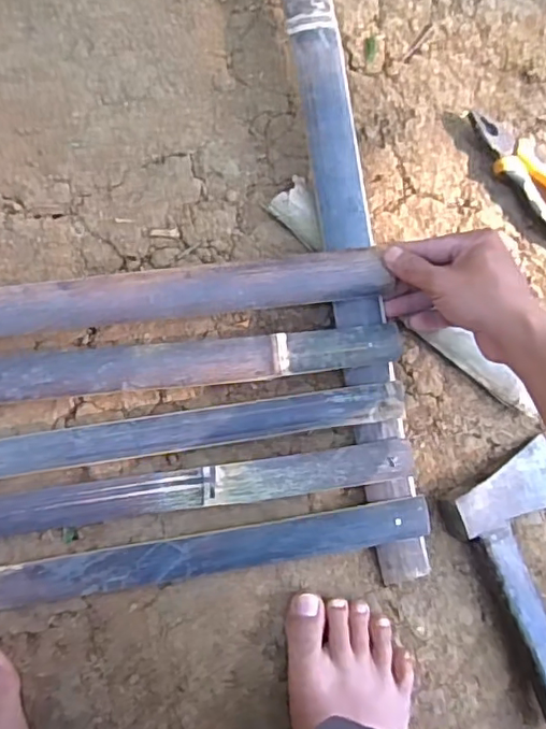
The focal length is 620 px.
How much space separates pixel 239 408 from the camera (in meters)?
0.503

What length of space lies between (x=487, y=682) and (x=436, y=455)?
21.3 centimetres

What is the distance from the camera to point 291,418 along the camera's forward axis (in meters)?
0.509

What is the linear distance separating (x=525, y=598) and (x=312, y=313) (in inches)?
12.32

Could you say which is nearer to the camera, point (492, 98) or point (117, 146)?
point (117, 146)

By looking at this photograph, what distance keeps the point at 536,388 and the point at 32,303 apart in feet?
1.258

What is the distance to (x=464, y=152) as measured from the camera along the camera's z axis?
59.1cm

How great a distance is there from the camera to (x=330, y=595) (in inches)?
20.71

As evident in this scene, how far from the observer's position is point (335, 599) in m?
0.517

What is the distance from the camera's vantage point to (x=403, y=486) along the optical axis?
529 millimetres

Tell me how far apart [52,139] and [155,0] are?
0.532 feet

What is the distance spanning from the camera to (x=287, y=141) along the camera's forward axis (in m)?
0.570

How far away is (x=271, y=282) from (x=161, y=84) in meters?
0.215

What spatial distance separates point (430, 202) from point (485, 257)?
0.141 metres

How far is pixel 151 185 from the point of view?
1.782 feet

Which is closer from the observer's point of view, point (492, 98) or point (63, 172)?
point (63, 172)

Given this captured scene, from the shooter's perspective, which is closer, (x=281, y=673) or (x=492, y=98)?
(x=281, y=673)

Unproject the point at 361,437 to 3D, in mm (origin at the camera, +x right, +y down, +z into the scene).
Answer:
(76, 62, 534)

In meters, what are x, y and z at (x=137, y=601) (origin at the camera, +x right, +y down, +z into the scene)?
(-0.113, 0.196, 0.508)

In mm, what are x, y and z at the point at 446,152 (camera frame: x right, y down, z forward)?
(164, -202, 590)

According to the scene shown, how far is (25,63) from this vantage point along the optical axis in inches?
21.06
